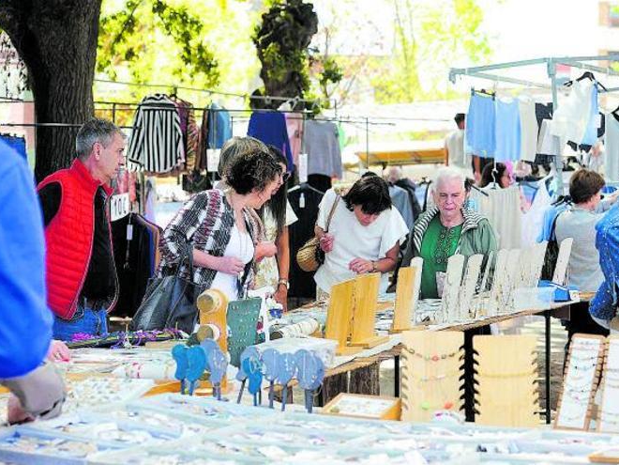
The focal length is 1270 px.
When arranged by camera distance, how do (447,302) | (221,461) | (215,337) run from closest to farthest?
(221,461)
(215,337)
(447,302)

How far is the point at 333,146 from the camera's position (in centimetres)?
1151

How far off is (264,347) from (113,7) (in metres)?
12.4

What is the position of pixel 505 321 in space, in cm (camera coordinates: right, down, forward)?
(118, 54, 760)

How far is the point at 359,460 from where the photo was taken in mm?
2849

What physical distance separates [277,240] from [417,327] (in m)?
1.47

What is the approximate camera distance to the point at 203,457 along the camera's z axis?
291 cm

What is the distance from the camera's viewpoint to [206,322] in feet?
14.6

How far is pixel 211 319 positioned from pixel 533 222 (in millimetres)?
7360

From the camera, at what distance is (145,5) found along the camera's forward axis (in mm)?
16256

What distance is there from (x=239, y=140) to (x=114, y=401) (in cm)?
222

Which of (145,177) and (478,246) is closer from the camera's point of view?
(478,246)

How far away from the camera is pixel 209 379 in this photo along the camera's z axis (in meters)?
3.97

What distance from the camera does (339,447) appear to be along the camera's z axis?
2927 millimetres

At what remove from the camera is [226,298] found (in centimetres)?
449

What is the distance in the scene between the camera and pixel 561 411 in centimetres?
333

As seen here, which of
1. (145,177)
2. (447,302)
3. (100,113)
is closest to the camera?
(447,302)

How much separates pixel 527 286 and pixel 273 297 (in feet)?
6.05

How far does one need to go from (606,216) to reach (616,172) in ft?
23.2

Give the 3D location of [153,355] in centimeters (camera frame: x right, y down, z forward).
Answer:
(-55, 43, 451)

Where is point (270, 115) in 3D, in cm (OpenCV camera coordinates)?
(-33, -100, 1083)

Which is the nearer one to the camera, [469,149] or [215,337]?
[215,337]
